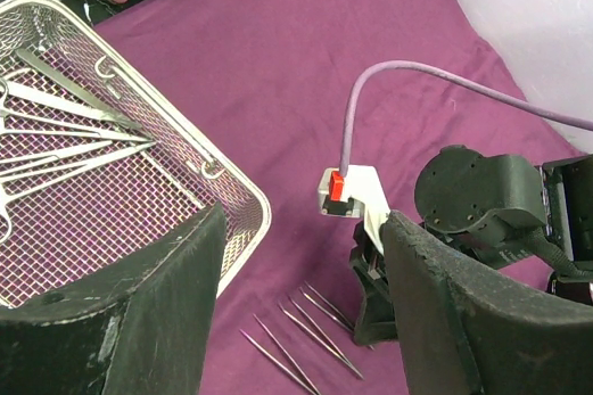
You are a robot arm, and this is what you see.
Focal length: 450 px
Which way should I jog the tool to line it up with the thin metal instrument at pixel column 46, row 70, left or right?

left

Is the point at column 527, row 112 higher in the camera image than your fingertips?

yes

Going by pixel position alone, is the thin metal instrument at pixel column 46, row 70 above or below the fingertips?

above

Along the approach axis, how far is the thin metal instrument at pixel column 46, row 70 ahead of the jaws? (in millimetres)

210

